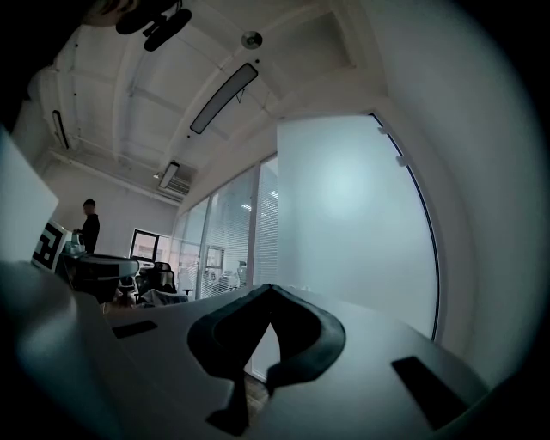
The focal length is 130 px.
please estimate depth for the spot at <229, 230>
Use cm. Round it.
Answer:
153 cm
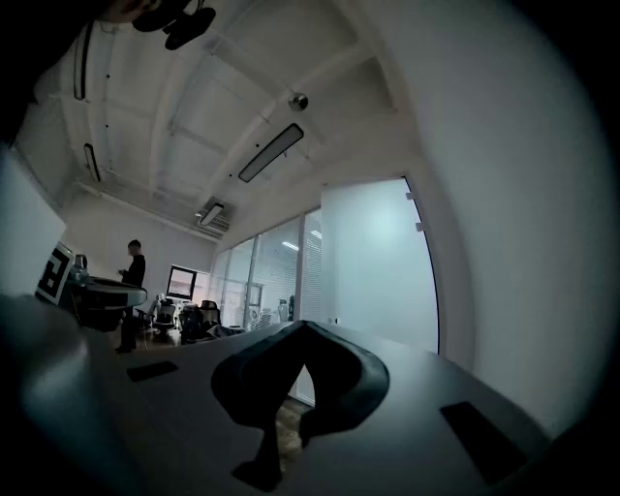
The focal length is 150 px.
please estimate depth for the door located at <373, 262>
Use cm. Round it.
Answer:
121 cm
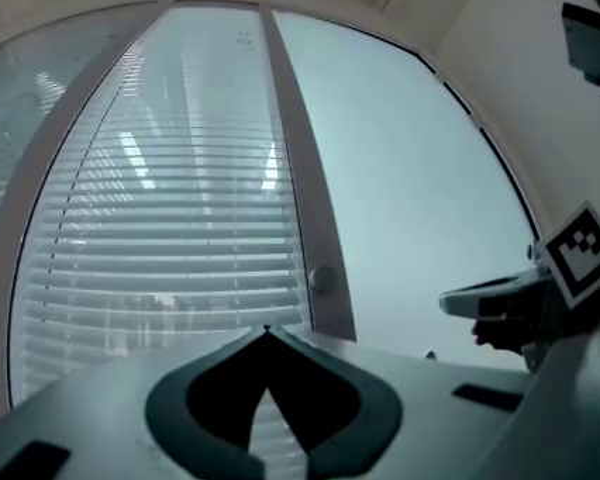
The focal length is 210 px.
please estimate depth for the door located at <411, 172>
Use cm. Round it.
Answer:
43 cm
